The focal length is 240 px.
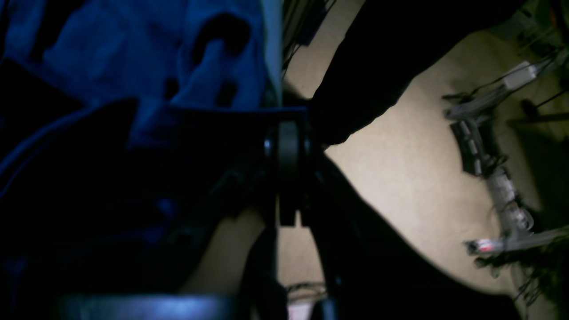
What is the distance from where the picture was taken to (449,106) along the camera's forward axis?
1.764 meters

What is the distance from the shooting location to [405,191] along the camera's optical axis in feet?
4.356

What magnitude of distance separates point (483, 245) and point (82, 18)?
6.198ft

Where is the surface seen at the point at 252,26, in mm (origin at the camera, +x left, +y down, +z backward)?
(23, -97, -177)

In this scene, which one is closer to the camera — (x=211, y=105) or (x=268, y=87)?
(x=211, y=105)

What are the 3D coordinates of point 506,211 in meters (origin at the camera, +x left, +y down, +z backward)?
(-1.436, 0.333, -1.516)

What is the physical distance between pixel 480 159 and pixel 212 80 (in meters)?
2.053

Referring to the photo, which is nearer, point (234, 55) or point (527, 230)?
point (234, 55)

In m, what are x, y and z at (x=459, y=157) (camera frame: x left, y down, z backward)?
(-1.185, -0.017, -1.606)

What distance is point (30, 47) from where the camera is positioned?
5.43 inches

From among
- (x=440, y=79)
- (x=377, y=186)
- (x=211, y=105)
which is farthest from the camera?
(x=440, y=79)

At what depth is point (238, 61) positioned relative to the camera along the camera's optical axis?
0.528ft

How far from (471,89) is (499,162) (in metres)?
0.672

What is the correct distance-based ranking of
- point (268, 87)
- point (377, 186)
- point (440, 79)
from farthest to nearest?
1. point (440, 79)
2. point (377, 186)
3. point (268, 87)

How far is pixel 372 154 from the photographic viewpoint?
1.339 m

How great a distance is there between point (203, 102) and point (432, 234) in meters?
1.503

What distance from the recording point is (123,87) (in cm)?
14.5

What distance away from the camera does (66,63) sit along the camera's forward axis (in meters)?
0.143

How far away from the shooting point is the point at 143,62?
0.152 meters

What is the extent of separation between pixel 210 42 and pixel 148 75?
0.043 meters

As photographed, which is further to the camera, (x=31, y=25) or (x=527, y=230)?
(x=527, y=230)

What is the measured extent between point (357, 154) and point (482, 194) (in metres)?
0.991

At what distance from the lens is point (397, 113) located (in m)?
1.532
